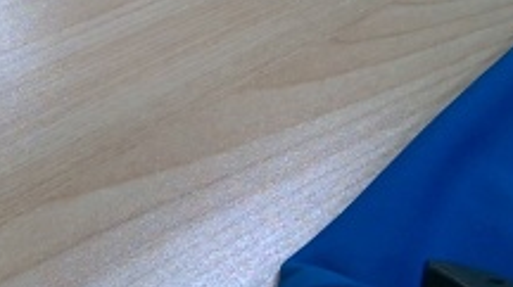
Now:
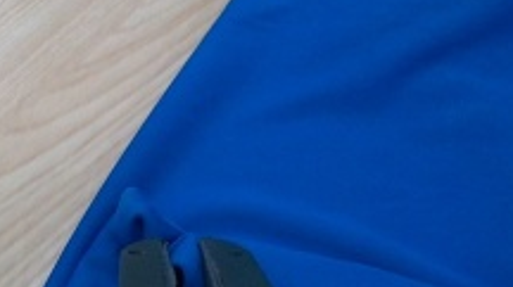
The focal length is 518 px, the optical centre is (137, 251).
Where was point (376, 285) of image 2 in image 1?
out of view
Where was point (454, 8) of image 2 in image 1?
out of view
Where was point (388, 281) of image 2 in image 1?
out of view
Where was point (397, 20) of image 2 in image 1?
out of view
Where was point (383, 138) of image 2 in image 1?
out of view
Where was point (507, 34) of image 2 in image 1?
out of view
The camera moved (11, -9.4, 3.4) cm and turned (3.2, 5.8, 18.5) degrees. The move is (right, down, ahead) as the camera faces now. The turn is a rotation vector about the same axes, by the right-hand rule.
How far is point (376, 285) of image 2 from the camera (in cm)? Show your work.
In image 1: out of view, so can't triangulate
Estimated depth ≈ 9.9 cm
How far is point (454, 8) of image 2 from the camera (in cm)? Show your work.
In image 1: out of view, so can't triangulate
Estimated depth ≈ 16.6 cm
